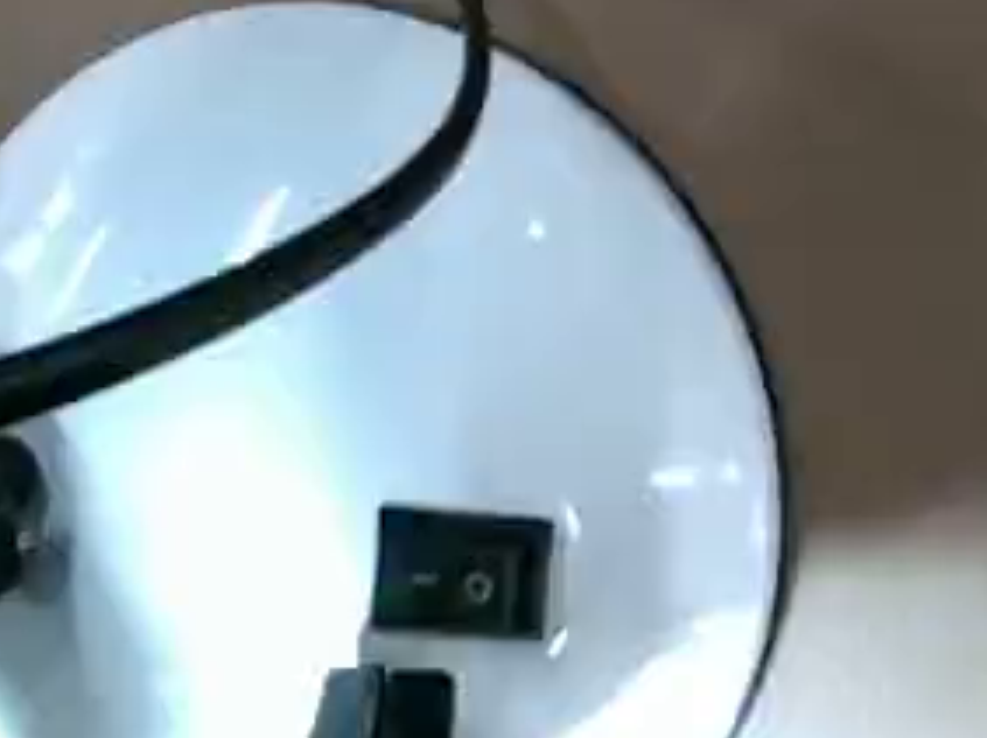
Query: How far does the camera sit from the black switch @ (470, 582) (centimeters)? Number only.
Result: 18.0
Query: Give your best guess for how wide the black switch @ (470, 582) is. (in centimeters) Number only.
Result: 1.6
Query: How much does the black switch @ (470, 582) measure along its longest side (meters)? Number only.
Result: 0.024
